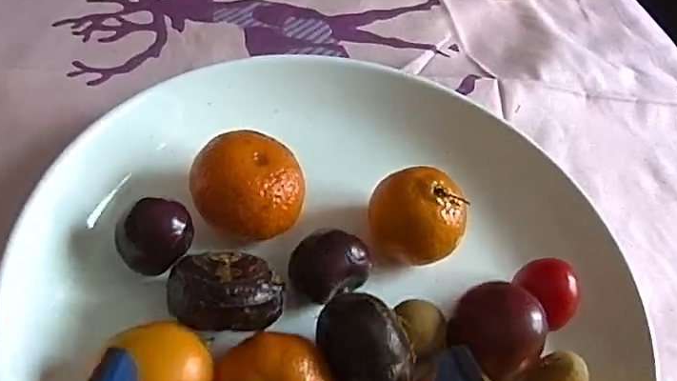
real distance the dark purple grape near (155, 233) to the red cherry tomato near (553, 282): 15.6 centimetres
